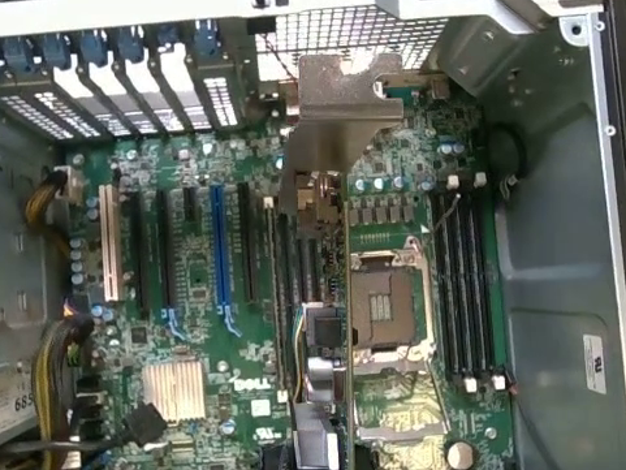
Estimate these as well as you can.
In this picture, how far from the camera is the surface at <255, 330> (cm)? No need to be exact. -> Depth: 38 cm.
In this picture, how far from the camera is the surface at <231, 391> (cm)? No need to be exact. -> Depth: 37 cm.
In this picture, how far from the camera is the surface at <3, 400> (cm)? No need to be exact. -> Depth: 28 cm.
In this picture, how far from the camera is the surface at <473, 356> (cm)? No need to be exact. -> Depth: 38 cm.
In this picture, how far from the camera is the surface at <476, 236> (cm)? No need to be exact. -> Depth: 39 cm.
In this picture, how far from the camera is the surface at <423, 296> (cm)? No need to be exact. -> Depth: 39 cm.
